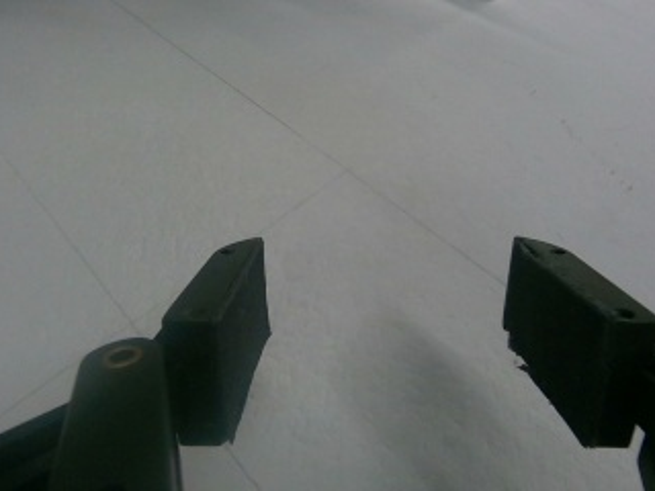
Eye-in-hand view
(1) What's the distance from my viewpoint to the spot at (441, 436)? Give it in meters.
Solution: 0.120 m
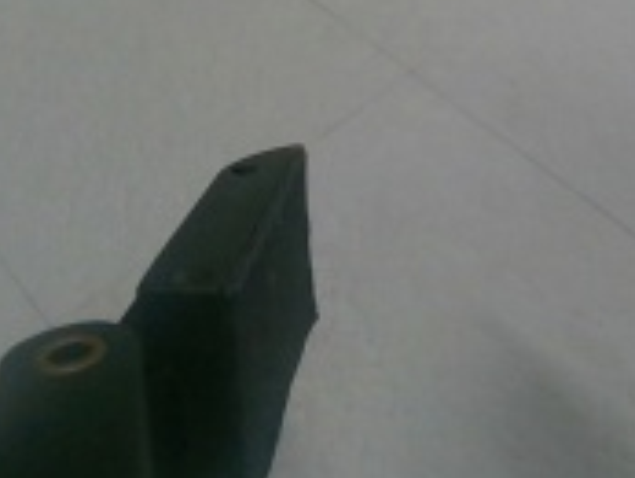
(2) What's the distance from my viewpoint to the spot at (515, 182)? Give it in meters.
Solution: 0.166 m
